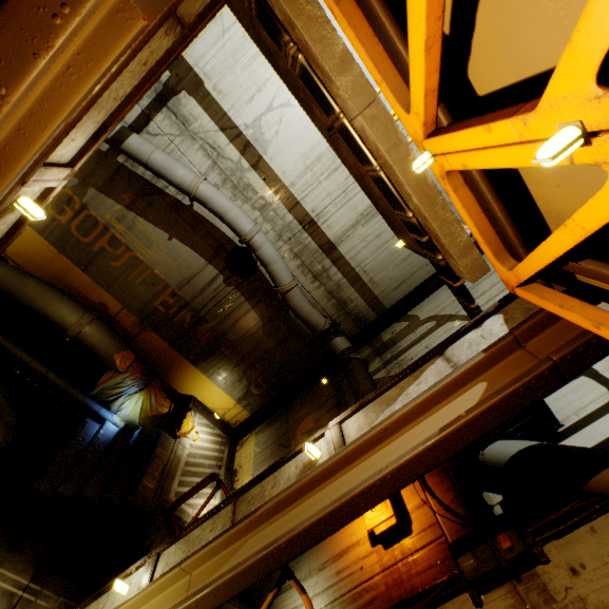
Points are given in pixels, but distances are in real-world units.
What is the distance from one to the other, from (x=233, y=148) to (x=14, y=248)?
6132mm

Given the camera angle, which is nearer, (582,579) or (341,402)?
(582,579)

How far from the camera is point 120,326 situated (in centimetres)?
941

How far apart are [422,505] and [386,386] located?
2871 mm

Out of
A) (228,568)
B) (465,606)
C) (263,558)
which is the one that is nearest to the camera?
(263,558)

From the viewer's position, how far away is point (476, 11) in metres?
1.58

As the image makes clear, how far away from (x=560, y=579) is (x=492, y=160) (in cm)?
459

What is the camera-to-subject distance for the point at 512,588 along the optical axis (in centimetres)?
384

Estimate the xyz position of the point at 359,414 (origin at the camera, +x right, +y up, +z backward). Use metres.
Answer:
(0.60, -1.22, -3.72)

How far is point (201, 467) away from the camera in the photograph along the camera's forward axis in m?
8.60

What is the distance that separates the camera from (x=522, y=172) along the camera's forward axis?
2108mm

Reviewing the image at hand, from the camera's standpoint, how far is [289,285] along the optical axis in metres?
8.08

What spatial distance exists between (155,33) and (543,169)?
2.44 meters

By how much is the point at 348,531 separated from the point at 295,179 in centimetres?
757

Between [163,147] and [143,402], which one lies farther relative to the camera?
[143,402]

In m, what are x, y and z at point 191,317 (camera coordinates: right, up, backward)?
(-3.20, -0.37, -9.48)

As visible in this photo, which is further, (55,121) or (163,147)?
(163,147)

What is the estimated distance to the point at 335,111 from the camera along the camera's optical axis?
3183mm

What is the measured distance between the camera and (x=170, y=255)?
885 cm

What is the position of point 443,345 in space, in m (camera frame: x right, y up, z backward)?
(1.45, -0.44, -3.55)

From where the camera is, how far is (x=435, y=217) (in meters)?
3.26

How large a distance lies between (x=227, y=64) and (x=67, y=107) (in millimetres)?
6890

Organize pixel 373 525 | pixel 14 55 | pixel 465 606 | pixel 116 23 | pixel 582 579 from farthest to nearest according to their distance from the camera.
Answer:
pixel 373 525 > pixel 465 606 > pixel 582 579 > pixel 116 23 > pixel 14 55
